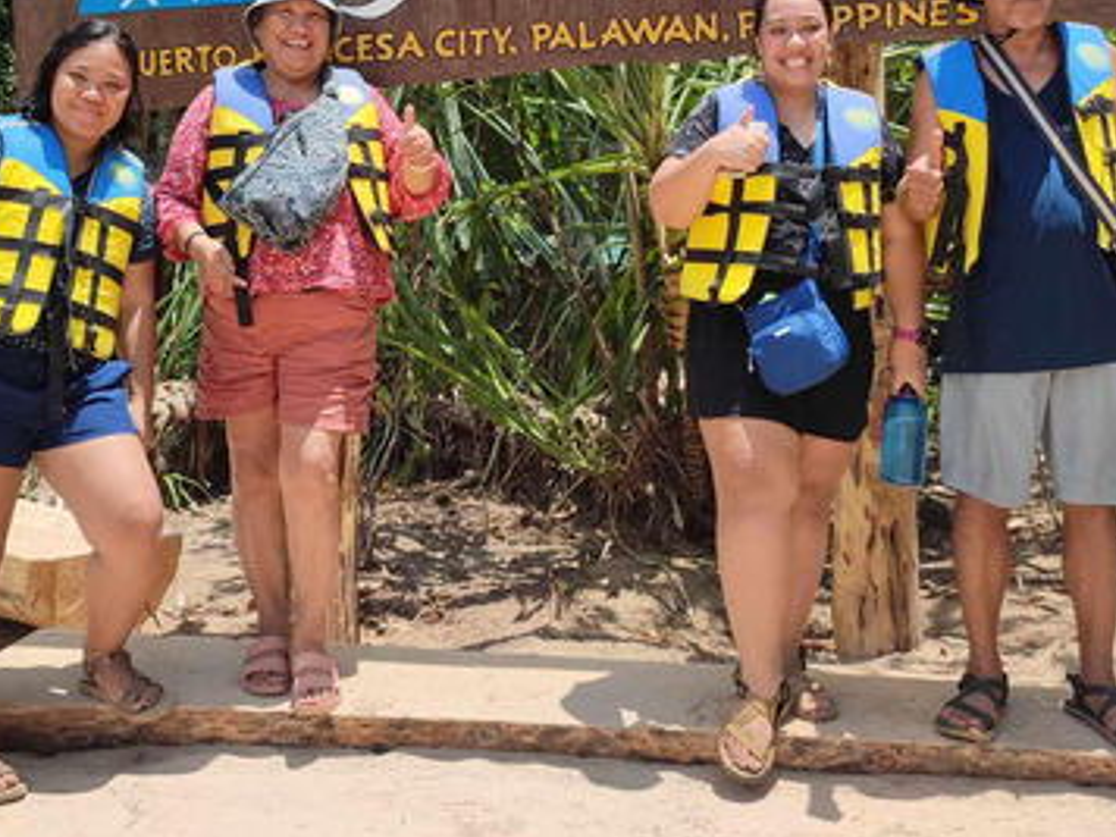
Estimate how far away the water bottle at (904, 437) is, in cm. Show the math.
Opposite edges: (907, 385), (900, 487)
Real size ~ 21.5 cm
Size in pixels = sqrt((907 - 900)**2 + (487 - 385)**2) = 102 px
Focal length ~ 1350 px
Distance from the camera = focal length * real size / size in pixels = 1350 * 21.5 / 102 = 284.6 cm
